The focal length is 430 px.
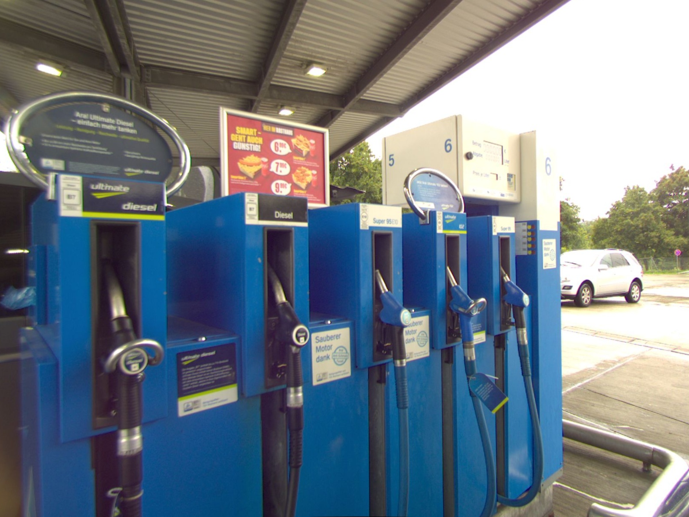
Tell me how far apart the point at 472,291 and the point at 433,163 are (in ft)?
53.8

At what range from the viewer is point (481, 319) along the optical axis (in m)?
10.0

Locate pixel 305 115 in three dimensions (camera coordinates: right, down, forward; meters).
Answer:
(-0.14, -0.51, 1.59)

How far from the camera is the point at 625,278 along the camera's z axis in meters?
13.6

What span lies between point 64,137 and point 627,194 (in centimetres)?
5867

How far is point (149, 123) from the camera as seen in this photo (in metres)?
1.04

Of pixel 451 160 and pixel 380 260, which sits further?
pixel 380 260

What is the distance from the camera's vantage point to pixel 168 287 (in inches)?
89.8

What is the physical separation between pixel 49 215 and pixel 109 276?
0.71 metres

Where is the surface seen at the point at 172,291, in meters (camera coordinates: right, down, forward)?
(-0.91, 0.17, 2.32)

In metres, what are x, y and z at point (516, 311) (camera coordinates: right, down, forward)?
(4.51, 1.34, 11.03)

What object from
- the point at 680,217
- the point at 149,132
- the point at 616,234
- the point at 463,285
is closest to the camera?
the point at 149,132

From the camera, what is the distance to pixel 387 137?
2.25 metres

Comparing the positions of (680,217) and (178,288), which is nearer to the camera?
(178,288)

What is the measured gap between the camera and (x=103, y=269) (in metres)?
1.46

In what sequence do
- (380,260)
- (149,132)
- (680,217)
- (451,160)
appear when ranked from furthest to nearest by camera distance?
(680,217) > (380,260) > (451,160) > (149,132)

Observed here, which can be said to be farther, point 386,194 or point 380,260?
point 380,260

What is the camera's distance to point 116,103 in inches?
40.2

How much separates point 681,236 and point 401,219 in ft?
191

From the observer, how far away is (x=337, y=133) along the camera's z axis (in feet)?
5.06

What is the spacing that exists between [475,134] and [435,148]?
0.25 metres

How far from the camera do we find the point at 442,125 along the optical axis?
6.31 ft

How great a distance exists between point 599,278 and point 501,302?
300cm
